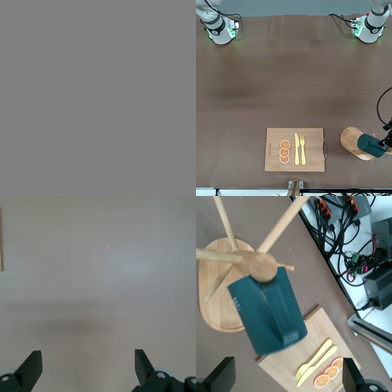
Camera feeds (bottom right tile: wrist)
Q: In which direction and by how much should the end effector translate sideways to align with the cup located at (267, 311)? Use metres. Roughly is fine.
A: left 0.02 metres
